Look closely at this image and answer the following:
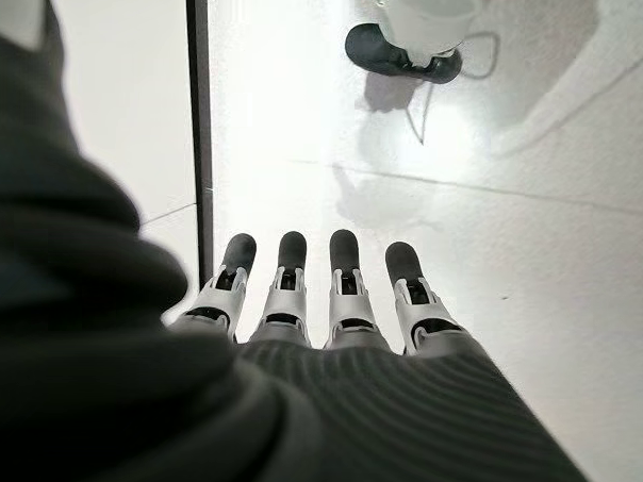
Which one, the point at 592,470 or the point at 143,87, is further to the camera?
the point at 592,470

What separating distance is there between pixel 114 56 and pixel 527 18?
0.571 meters

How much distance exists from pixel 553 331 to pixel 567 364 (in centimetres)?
7.0

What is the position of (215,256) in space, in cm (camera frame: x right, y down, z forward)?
(-26.3, 4.0, 76.1)

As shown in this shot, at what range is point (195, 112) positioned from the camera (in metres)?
0.593

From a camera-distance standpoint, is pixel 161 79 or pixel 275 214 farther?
pixel 275 214

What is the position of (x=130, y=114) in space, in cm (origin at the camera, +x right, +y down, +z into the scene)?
(-28.7, -19.1, 45.5)

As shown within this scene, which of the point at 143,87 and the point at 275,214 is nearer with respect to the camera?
the point at 143,87

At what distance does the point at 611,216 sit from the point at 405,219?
294mm

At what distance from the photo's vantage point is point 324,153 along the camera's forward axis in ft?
2.014

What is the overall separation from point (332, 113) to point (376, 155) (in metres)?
0.111

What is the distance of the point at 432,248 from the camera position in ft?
2.008

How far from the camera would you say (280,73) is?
1.916ft

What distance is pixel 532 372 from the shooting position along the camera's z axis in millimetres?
620

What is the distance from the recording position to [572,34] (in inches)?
17.93

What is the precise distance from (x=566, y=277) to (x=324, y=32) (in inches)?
22.47

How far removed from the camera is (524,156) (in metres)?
0.520

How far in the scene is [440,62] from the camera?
1.640 feet

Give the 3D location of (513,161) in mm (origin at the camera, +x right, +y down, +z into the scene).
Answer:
(298, -125, 526)

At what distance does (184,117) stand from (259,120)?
14.0cm

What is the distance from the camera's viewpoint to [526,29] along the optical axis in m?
0.470
